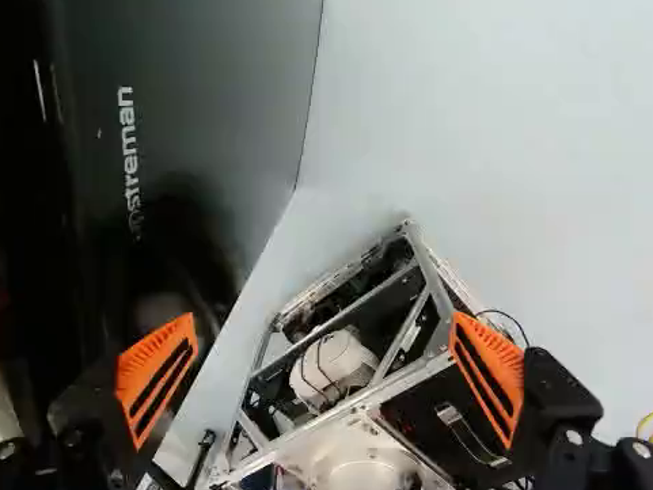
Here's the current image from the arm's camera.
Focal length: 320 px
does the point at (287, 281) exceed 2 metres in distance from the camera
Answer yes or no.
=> no
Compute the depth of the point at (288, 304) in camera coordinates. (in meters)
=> about 1.014 metres
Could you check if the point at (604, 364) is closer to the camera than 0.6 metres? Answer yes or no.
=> no
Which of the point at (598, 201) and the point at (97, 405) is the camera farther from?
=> the point at (598, 201)
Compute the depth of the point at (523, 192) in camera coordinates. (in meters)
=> about 0.858 metres
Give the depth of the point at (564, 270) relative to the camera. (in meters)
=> about 0.942 metres
